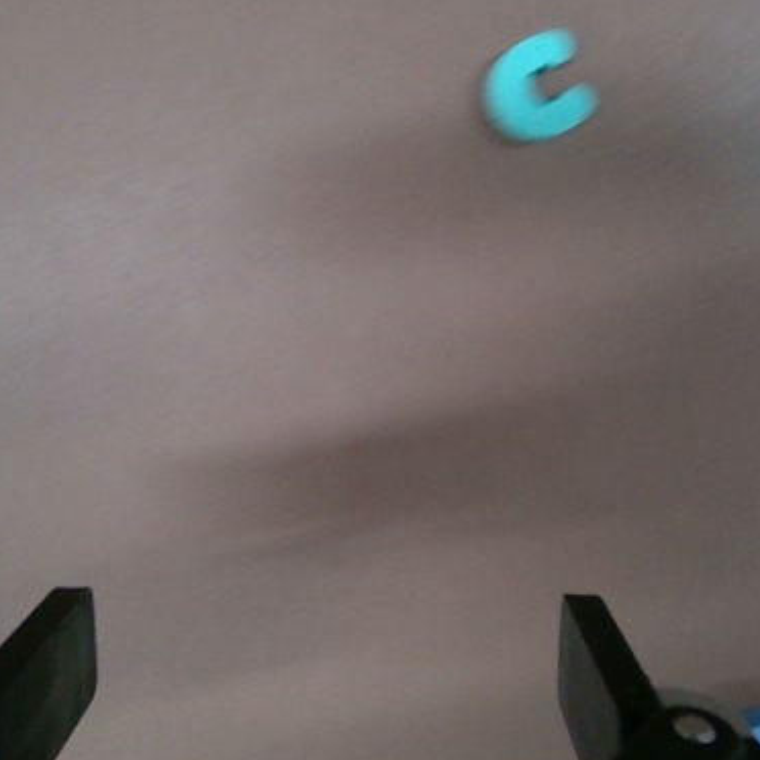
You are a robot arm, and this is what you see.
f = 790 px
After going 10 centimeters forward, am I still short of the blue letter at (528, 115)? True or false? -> False
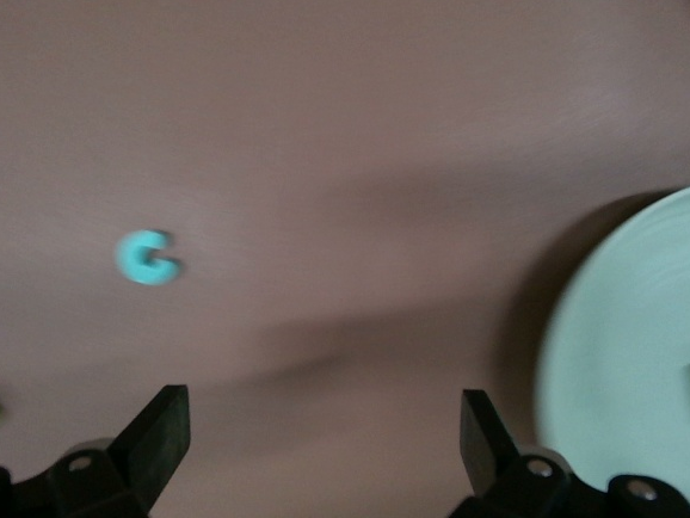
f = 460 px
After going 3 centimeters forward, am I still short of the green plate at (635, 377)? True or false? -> True
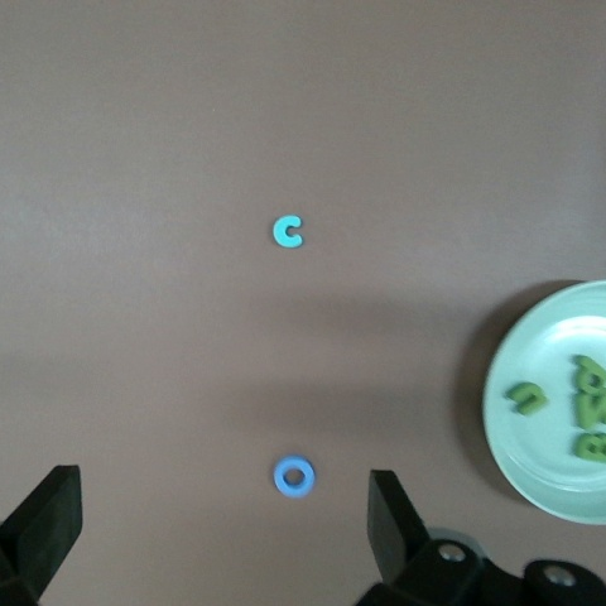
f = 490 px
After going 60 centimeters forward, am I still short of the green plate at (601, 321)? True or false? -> False
